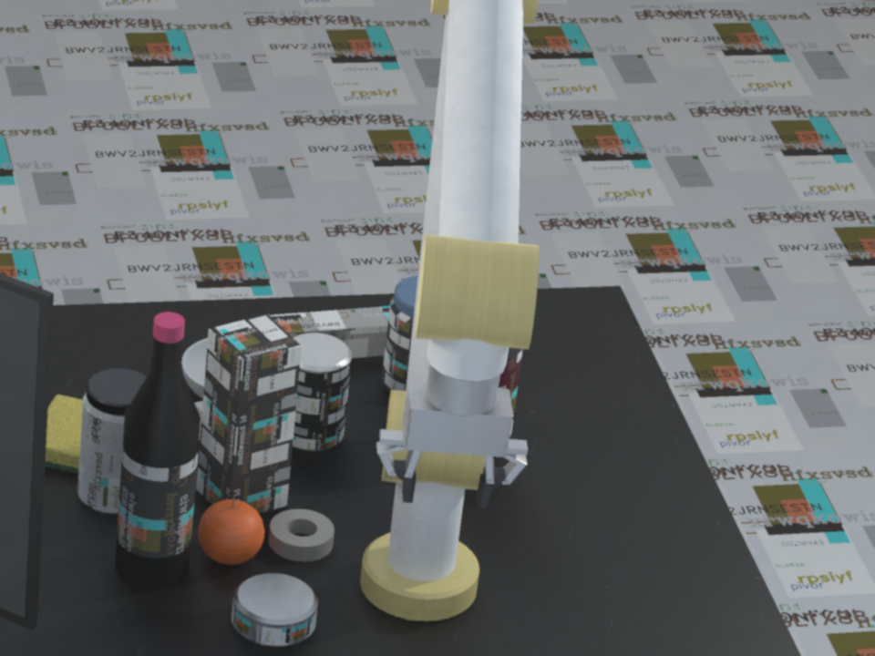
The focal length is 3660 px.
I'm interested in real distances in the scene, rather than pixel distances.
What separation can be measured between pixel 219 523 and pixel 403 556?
192 mm

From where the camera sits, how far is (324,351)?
154.83 inches

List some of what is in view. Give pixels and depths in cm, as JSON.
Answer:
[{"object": "bottle", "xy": [159, 468], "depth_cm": 364.7}, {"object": "box", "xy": [249, 414], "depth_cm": 377.4}]

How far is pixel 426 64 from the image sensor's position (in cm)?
619.3

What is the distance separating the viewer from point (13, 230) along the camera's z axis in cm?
560.5

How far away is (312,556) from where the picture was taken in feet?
12.441

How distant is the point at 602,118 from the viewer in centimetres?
609.3

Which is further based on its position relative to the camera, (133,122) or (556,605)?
(133,122)

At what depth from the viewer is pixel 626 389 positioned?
13.555 feet

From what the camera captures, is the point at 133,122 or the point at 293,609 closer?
the point at 293,609

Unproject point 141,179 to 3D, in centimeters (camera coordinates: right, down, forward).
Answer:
(-46.6, -23.5, 577.6)

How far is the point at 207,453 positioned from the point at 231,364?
133 millimetres

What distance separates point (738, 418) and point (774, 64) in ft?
3.715

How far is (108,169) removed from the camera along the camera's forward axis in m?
5.789

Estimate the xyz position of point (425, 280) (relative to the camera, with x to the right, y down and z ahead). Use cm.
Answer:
(-1.1, -4.1, 315.0)

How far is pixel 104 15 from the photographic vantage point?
20.434ft

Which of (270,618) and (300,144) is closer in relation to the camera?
(270,618)

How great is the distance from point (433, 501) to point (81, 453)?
0.394 metres
